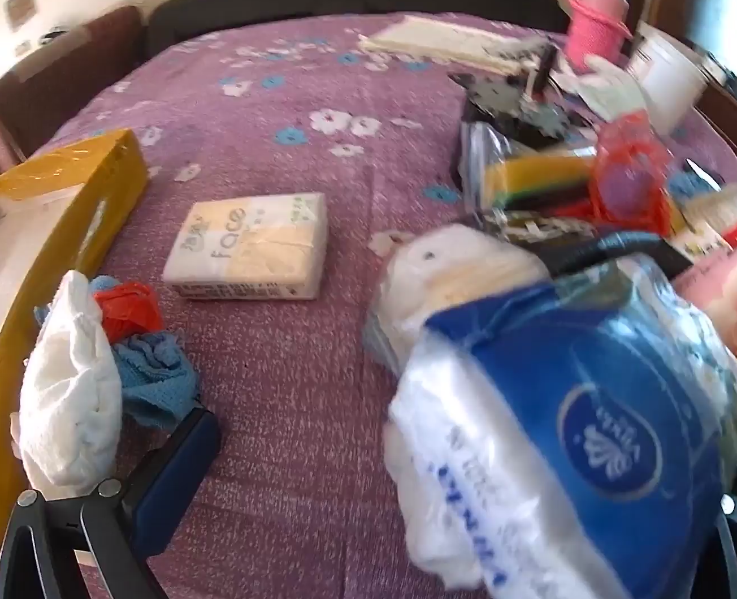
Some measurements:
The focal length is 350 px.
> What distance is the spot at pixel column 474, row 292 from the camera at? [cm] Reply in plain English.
The distance between the lens and the spot at pixel column 474, row 292 is 7.5 centimetres.
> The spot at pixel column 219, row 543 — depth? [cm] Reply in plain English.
Looking through the camera, the spot at pixel column 219, row 543 is about 8.2 centimetres away.
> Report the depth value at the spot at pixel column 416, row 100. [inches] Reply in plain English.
Measured from the camera, the spot at pixel column 416, row 100 is 9.1 inches away.
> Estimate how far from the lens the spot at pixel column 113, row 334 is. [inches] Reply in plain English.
The z-distance from the camera to the spot at pixel column 113, row 334 is 3.9 inches.
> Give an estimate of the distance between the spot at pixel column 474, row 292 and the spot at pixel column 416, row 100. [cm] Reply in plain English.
Between the spot at pixel column 474, row 292 and the spot at pixel column 416, row 100, the distance is 21.6 centimetres.
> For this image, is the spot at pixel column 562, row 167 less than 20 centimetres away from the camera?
Yes
